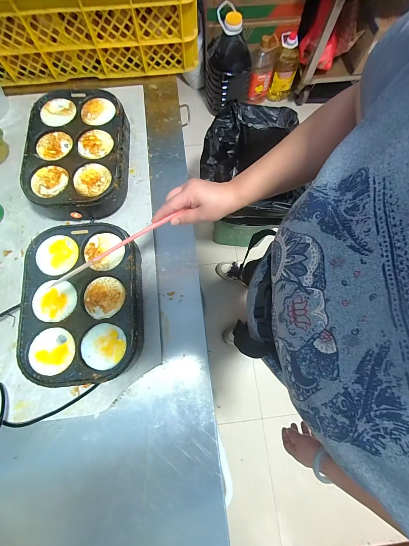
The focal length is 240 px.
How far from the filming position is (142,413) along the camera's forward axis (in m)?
0.481

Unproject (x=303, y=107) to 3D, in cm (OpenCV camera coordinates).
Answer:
(65.0, -109.0, 161.1)

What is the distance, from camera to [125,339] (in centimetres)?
43.7

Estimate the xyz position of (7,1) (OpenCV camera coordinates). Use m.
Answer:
(-0.409, -0.563, 0.510)

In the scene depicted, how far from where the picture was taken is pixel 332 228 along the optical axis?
0.679 ft

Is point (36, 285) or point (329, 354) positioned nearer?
point (329, 354)

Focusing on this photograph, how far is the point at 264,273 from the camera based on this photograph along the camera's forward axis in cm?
37.8

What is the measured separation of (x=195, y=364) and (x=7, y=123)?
76.7 centimetres

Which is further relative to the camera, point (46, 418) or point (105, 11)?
point (105, 11)

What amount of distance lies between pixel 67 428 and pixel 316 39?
77.99 inches

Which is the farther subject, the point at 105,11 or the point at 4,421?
the point at 105,11

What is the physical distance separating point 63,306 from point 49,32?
2.113 feet

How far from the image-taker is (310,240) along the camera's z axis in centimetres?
22.3

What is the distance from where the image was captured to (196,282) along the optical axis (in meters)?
0.548

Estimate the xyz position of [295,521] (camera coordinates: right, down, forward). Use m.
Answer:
(0.421, 1.151, 1.136)

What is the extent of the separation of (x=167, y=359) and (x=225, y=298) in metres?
0.801

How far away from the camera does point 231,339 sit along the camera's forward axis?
122.5 centimetres

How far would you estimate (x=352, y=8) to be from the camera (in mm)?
1107

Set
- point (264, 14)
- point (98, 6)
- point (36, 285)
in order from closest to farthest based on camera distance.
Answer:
point (36, 285), point (98, 6), point (264, 14)

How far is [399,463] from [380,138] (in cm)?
23.3

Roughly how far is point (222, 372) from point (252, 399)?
0.190 meters

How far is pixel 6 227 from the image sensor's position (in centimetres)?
56.4

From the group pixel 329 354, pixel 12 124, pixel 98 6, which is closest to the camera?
pixel 329 354
